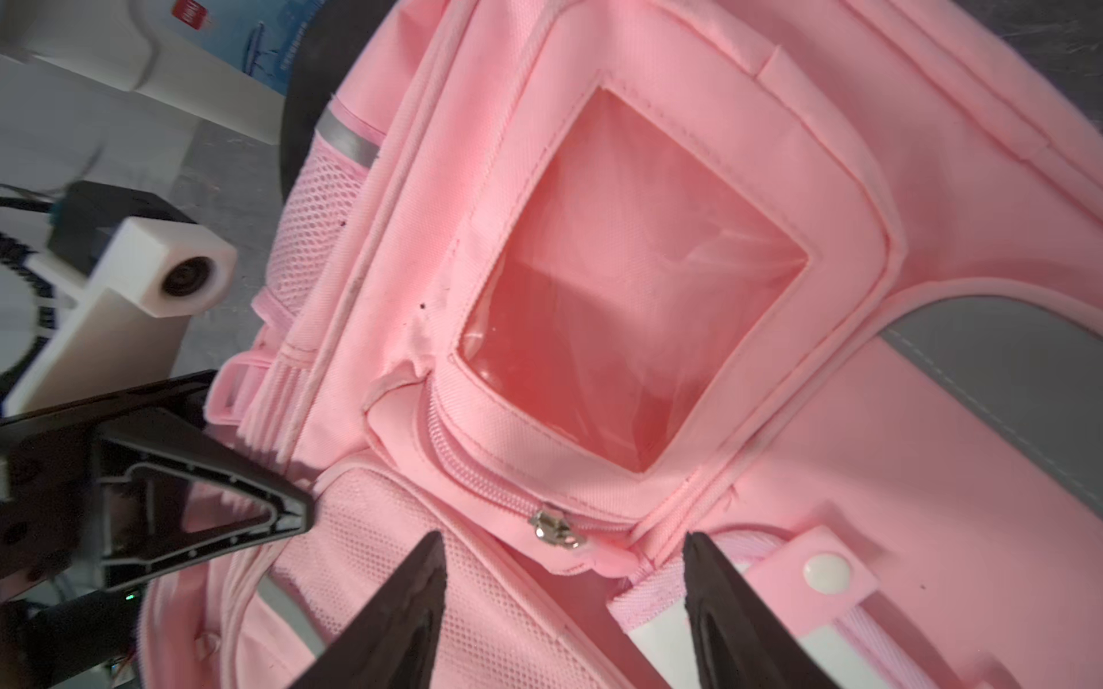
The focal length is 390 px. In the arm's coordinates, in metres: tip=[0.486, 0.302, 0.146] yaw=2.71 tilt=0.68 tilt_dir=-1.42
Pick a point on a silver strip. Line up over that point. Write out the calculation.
Silver strip: at (354, 147)
Going straight down, the gripper lands at: (609, 505)
Offset right in the picture ≈ -0.087 m
Offset up in the picture ≈ 0.120 m
Picture right, in the arm's axes = (cos(yaw), sin(yaw)) = (cos(2.71), sin(2.71)) = (-0.908, 0.418)
Picture up, in the arm's axes = (-sin(yaw), cos(yaw)) = (-0.418, -0.908)
Move = offset right * picture right + offset up * picture up = -0.087 * (-0.908, 0.418) + 0.120 * (-0.418, -0.908) = (0.029, -0.145) m
New position = tip + move = (0.486, 0.302) + (0.029, -0.145) = (0.515, 0.157) m
Distance to move = sqrt(0.029^2 + (-0.145)^2) = 0.148 m
Already lined up (within 0.02 m)? 0.148 >= 0.02, so no
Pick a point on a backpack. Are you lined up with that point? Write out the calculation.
Backpack: at (836, 159)
Going straight down, the gripper lands at: (609, 505)
Offset right in the picture ≈ 0.064 m
Offset up in the picture ≈ 0.092 m
Picture right, in the arm's axes = (cos(yaw), sin(yaw)) = (cos(2.71), sin(2.71)) = (-0.908, 0.418)
Picture up, in the arm's axes = (-sin(yaw), cos(yaw)) = (-0.418, -0.908)
Move = offset right * picture right + offset up * picture up = 0.064 * (-0.908, 0.418) + 0.092 * (-0.418, -0.908) = (-0.097, -0.057) m
New position = tip + move = (0.486, 0.302) + (-0.097, -0.057) = (0.389, 0.245) m
Distance to move = sqrt((-0.097)^2 + (-0.057)^2) = 0.113 m
Lined up (within 0.02 m)? 0.113 >= 0.02, so no
